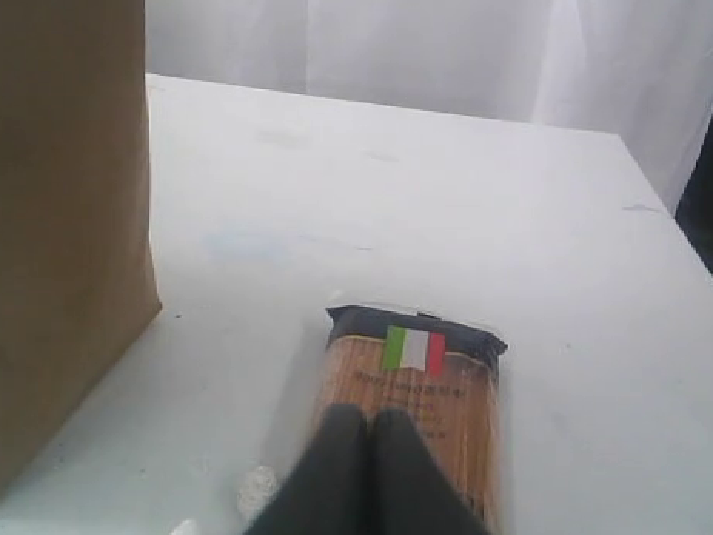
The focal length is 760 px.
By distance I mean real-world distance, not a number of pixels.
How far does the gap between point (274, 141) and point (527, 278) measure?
24.7 centimetres

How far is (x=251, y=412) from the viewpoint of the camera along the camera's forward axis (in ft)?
1.157

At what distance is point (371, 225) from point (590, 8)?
0.368 m

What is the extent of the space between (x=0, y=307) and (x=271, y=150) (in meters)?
0.353

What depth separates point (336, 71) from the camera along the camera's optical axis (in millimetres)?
772

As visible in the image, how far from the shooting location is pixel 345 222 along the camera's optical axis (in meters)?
0.515

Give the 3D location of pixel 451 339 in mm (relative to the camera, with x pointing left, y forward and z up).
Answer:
(-47, 369, -35)

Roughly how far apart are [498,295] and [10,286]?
281mm

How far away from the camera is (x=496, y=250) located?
50.4 cm

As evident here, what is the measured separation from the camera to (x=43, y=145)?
26.4 cm

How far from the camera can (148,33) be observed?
0.768m

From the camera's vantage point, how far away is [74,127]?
277mm

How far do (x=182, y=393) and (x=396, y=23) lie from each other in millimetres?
501

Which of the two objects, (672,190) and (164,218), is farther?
(672,190)

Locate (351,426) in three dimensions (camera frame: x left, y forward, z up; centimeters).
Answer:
(0.1, 10.7, -2.2)

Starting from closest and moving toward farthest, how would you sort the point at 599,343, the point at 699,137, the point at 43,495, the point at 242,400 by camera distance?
the point at 43,495 → the point at 242,400 → the point at 599,343 → the point at 699,137

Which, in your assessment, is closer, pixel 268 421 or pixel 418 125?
pixel 268 421

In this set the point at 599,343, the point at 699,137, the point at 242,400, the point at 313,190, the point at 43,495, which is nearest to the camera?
the point at 43,495

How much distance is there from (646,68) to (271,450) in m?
0.601

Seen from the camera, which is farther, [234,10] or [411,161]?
[234,10]

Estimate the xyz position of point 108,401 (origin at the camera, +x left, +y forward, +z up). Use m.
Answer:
(0.113, 0.350, -0.061)

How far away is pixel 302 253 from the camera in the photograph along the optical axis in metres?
0.477

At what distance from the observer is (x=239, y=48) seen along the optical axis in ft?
2.523
